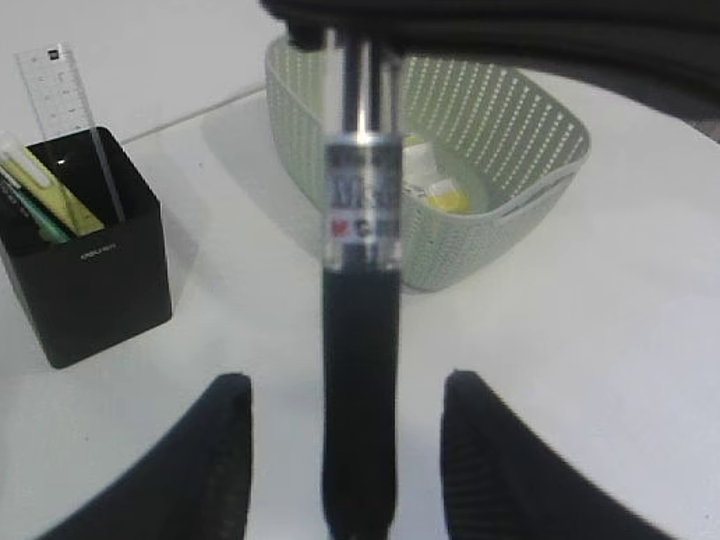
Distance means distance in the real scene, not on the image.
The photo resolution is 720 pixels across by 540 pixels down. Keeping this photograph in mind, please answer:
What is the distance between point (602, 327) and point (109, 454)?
1.039 ft

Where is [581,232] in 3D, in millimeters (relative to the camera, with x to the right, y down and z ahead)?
(166, -29, 523)

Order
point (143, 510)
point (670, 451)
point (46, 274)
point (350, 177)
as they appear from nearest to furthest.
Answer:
1. point (143, 510)
2. point (350, 177)
3. point (46, 274)
4. point (670, 451)

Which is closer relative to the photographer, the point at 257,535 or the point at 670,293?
the point at 257,535

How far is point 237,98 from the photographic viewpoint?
0.572m

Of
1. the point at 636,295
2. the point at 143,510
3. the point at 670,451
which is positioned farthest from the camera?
the point at 636,295

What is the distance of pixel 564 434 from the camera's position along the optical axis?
413 mm

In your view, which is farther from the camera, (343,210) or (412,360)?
(412,360)

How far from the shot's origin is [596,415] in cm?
42.4

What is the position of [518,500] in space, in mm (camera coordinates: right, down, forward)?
(18, 26, 81)

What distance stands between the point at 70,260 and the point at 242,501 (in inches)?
11.20

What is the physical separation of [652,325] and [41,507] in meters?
0.387

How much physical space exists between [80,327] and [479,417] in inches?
12.83

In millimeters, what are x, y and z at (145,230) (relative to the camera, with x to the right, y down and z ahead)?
(-112, -20, 356)

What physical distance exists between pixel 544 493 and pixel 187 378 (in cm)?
34.4

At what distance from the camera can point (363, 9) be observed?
0.087 metres

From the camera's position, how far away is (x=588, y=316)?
472 millimetres

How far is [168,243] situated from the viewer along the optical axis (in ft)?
1.525

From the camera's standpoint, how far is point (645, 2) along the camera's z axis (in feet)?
0.250

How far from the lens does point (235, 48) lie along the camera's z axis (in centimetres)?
61.2

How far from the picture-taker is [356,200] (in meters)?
0.099

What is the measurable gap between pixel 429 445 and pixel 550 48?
2.33 inches
